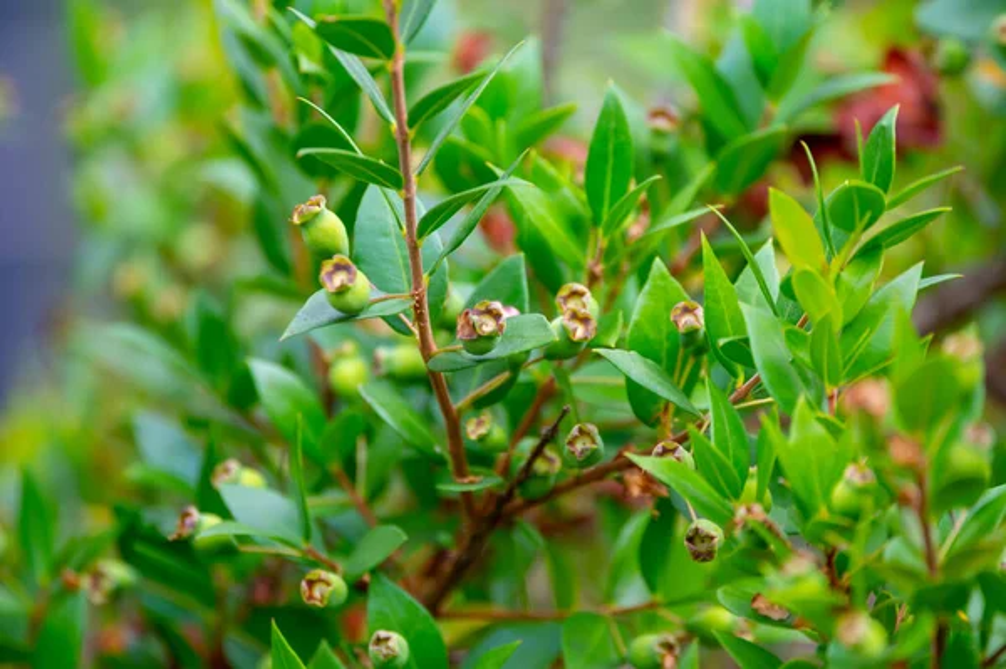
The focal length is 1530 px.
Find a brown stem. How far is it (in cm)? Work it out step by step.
Position in the image: (488, 523)
Endpoints: (430, 609), (567, 406)
Size in the image = √((567 - 430)² + (609 - 406)²) = 245 px
Physical size ≈ 4.1 cm
Distance = focal length × physical size / size in the image = 1530 × 4.1 / 245 = 25.6 cm
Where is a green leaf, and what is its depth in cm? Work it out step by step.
Position in the image: (654, 336)
Endpoints: (644, 421), (663, 262)
Size in the image = √((663 - 644)² + (421 - 262)²) = 160 px
Physical size ≈ 2.4 cm
Distance = focal length × physical size / size in the image = 1530 × 2.4 / 160 = 22.9 cm
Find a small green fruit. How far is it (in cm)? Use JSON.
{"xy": [321, 228], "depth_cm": 21.9}
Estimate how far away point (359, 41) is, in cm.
21.1
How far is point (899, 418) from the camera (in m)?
0.19
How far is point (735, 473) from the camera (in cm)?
21.7
